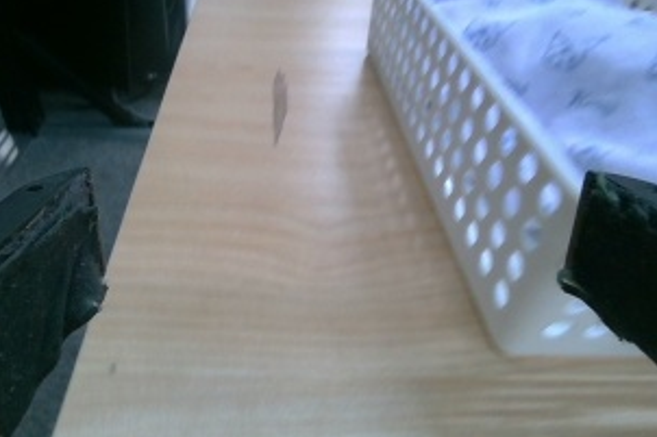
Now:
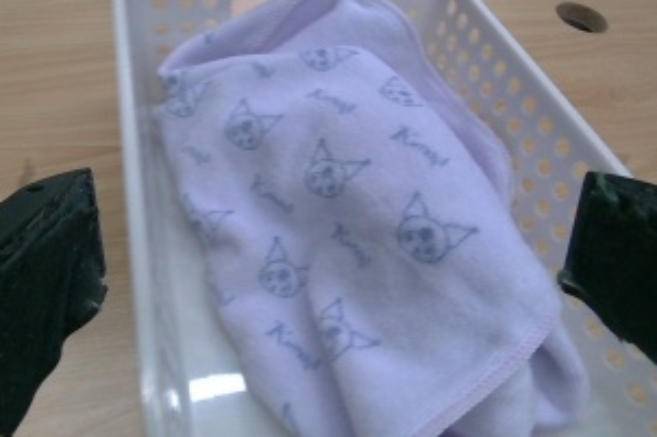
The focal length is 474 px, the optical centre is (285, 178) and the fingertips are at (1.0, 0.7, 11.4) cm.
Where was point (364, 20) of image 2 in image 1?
out of view
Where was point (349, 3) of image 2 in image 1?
out of view
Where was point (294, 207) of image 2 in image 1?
[529, 86]
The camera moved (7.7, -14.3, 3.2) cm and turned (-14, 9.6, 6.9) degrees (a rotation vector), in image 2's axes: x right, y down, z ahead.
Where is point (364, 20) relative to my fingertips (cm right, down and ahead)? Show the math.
Match in image 1: out of view, so can't triangulate
Estimated depth ≈ 26.9 cm
Right of the camera = (x - centre x) * depth / focal length = (364 - 285) * 26.9 / 474 = 4.5 cm
Down from the camera = (y - centre y) * depth / focal length = (20 - 178) * 26.9 / 474 = -9.0 cm
From the fingertips = (right, down, depth) - fingertips = (4.5, -9.0, 26.9) - (1.0, 0.7, 11.4) = (3.5, -9.7, 15.5) cm
Between the fingers? no
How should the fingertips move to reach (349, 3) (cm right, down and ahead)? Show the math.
Match in image 1: out of view, so can't triangulate
Estimated depth ≈ 27.4 cm
Right of the camera = (x - centre x) * depth / focal length = (349 - 285) * 27.4 / 474 = 3.7 cm
Down from the camera = (y - centre y) * depth / focal length = (3 - 178) * 27.4 / 474 = -10.1 cm
From the fingertips = (right, down, depth) - fingertips = (3.7, -10.1, 27.4) - (1.0, 0.7, 11.4) = (2.7, -10.8, 16.0) cm
Between the fingers? no
